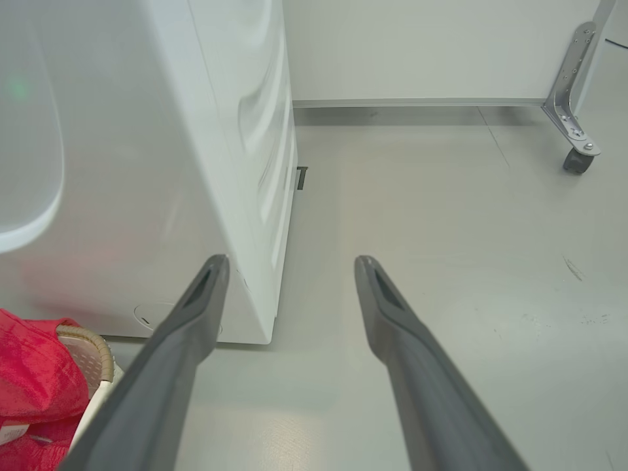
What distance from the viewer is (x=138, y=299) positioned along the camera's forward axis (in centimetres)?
33.8

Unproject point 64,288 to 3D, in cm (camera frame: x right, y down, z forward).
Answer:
(-27.8, 5.9, 32.6)

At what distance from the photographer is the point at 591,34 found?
2.171ft

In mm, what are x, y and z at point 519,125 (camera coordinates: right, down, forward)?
(481, -258, 798)

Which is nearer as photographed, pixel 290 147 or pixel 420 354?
pixel 420 354

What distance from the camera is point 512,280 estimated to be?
512 millimetres

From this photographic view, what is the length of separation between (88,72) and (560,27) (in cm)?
84.6

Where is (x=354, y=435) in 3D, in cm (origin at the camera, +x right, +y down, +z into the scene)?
(4.6, 23.0, 37.3)

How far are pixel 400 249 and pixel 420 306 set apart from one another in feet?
0.356

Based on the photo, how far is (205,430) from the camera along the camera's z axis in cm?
37.6

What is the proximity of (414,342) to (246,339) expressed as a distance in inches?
14.44

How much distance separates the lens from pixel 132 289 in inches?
12.67

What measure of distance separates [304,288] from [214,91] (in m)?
0.351

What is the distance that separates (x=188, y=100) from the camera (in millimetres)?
177

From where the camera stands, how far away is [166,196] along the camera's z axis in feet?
0.718

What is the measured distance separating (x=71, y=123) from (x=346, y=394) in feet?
1.296

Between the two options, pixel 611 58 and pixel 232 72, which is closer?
pixel 232 72

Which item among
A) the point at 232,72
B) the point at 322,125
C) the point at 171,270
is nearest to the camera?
the point at 232,72

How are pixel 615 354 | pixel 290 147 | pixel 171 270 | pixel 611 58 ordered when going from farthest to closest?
pixel 611 58 → pixel 290 147 → pixel 615 354 → pixel 171 270

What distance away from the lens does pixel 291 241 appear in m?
0.575

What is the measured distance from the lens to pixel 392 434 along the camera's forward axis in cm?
37.5

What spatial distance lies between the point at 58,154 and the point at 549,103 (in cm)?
91.7

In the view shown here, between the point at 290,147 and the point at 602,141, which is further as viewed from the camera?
the point at 602,141
